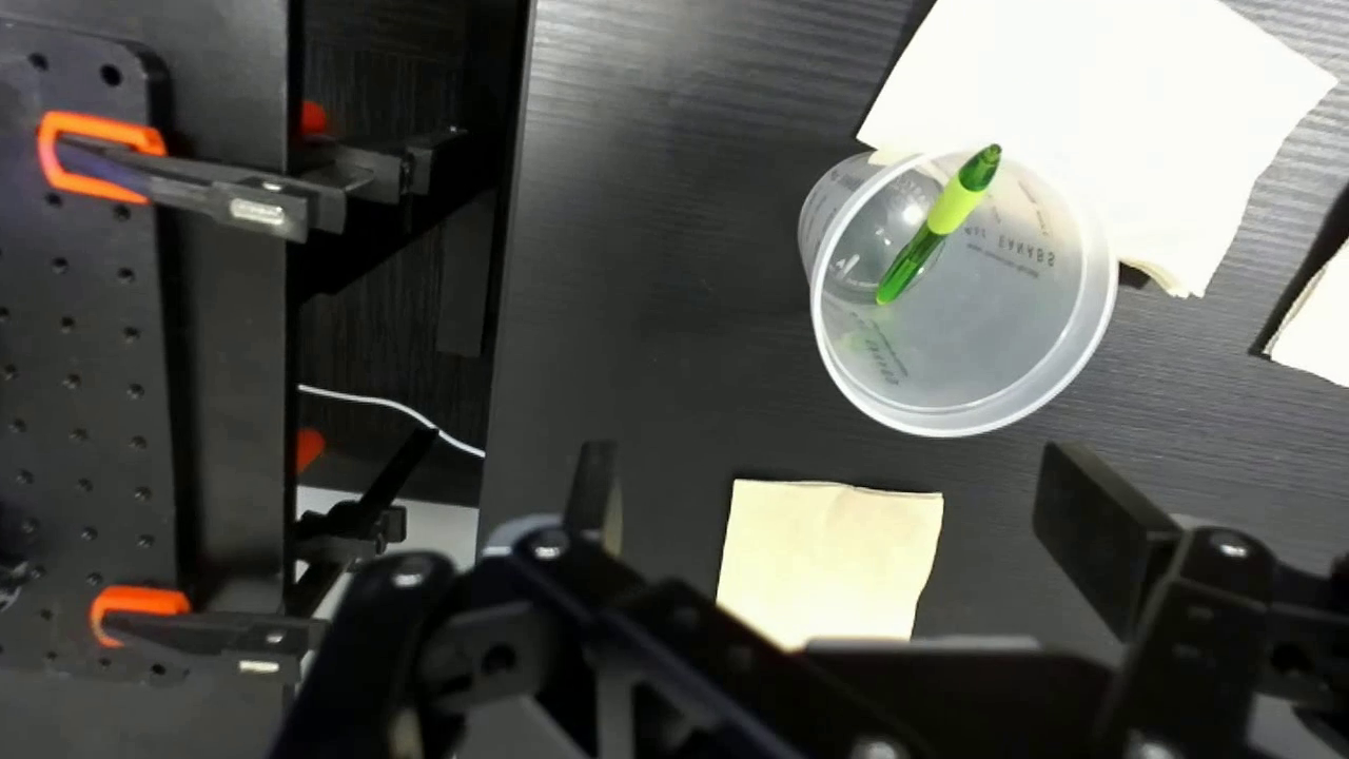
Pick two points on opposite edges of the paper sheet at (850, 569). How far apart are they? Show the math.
Real size ≈ 10.8 cm
Opposite edges: (722, 557), (928, 577)
Size in pixels = √((928 − 722)² + (577 − 557)²) = 207 px
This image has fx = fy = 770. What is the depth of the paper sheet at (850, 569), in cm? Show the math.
Depth = focal length × real size / size in pixels = 770 × 10.8 / 207 = 40.2 cm
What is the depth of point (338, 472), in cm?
130.7
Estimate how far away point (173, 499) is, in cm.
34.9
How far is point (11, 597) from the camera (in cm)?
35.9
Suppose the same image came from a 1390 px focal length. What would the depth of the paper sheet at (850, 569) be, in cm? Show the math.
Depth = focal length × real size / size in pixels = 1390 × 10.8 / 207 = 72.5 cm
